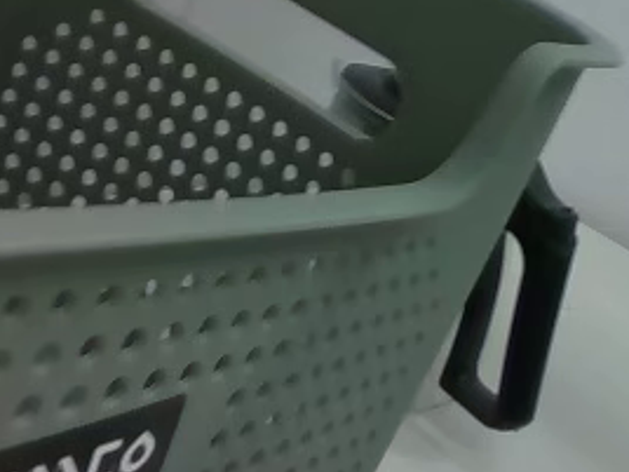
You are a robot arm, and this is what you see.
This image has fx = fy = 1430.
**Question:** Distance, the surface at [383, 97] to the surface at [207, 12]? Answer in a sentence.
**Answer:** The 3D distance between the surface at [383, 97] and the surface at [207, 12] comes to 14.4 centimeters.

**Question:** Tell me the distance between the camera and the surface at [334, 127]. Answer in a sentence.
**Answer:** The estimated depth of the surface at [334, 127] from the camera is 44.2 centimeters.

**Question:** What's the range from the camera to the surface at [627, 271]? Answer in a sentence.
**Answer:** Looking through the camera, the surface at [627, 271] is about 89.8 centimeters away.

**Question:** Check whether the distance from the camera to the surface at [289, 379] exceeds 50 centimeters.
**Answer:** no

**Question:** What's the z-distance of the surface at [395, 191] from the camera? Answer in a sentence.
**Answer:** The surface at [395, 191] is at a depth of 30.3 centimeters.

